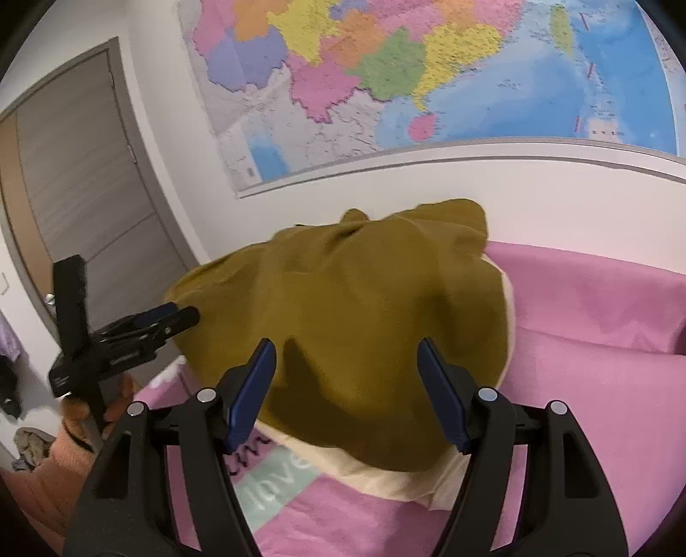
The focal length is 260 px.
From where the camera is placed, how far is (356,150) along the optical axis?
0.304 meters

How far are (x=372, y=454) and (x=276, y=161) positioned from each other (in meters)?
0.446

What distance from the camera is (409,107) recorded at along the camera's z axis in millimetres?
225

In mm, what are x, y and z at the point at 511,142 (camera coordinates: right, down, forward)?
(151, -124, 182)

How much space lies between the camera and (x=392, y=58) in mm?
196

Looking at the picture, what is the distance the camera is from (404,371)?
0.125 meters

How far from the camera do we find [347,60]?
0.736 ft

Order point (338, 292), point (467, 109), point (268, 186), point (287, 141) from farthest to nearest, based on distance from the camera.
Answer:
1. point (268, 186)
2. point (287, 141)
3. point (467, 109)
4. point (338, 292)

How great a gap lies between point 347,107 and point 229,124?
0.316 m

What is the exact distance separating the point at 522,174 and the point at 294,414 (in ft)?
0.871

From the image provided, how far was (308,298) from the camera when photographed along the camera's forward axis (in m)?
0.149

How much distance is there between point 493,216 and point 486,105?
0.379ft

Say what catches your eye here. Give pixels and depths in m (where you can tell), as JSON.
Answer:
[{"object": "map", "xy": [429, 64], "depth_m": 0.180}, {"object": "pink bedspread", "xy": [600, 321]}, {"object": "cream pillow", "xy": [386, 476], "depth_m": 0.116}, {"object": "grey door", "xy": [86, 193]}, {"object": "orange sleeve", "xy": [56, 471]}]

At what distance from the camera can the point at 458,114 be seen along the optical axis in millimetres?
198

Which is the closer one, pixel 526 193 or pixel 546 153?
pixel 546 153

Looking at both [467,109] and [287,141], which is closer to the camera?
[467,109]

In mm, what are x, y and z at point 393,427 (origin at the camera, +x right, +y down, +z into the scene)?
(23, 71, 110)

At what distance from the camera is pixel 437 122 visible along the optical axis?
0.218 meters
